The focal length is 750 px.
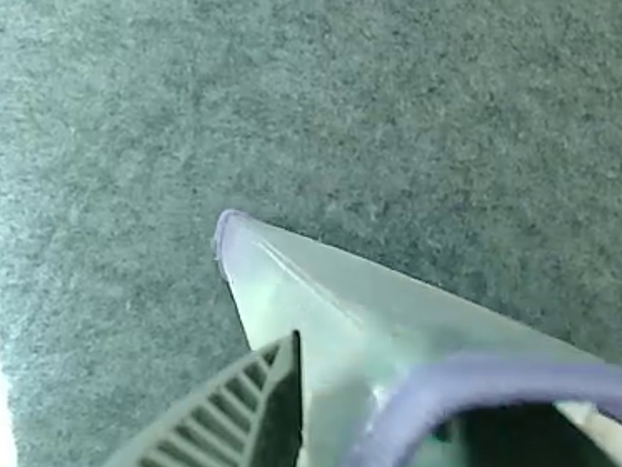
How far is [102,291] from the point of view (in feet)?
0.954

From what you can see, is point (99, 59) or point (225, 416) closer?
point (225, 416)

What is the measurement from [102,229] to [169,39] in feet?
0.283

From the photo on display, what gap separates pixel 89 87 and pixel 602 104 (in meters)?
0.238

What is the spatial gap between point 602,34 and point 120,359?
27.7cm

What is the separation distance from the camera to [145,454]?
100 mm

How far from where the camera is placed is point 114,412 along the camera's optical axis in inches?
11.04

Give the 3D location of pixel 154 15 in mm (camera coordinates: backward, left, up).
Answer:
(-323, 65, 91)

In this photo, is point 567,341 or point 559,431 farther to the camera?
point 567,341

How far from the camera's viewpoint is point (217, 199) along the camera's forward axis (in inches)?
12.18

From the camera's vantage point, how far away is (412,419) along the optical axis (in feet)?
0.328

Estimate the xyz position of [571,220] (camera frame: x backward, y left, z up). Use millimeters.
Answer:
(-342, -120, 6)

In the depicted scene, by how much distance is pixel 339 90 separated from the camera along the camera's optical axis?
333 mm

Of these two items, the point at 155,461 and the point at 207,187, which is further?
the point at 207,187

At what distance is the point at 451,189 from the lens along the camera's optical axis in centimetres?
33.3

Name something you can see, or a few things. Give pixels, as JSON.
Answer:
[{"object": "purple band", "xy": [616, 406]}]

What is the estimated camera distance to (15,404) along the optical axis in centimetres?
27.5

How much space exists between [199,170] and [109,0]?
8.1cm
